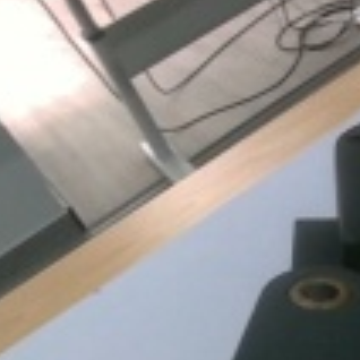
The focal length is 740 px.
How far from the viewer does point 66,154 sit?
2466mm

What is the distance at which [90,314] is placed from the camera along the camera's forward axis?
1.561ft

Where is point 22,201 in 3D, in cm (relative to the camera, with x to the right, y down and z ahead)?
(-36.3, 5.5, 191.3)

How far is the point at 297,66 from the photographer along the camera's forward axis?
2308 millimetres

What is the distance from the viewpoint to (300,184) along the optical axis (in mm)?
480

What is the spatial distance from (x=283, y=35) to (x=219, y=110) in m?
0.432

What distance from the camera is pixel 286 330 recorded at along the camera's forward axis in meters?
0.071

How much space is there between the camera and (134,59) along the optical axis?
196.0 centimetres

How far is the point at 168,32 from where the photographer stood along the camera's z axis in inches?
77.67

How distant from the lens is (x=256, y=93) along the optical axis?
2266mm

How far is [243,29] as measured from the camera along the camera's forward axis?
2.659 metres

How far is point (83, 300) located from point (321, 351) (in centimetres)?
43.2

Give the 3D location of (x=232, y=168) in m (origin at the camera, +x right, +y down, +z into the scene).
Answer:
(0.043, -0.009, 0.579)

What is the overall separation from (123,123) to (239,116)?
43.6 centimetres

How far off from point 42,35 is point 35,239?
1.943 metres

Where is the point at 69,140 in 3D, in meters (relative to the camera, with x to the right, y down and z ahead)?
(-0.337, -0.125, 2.541)
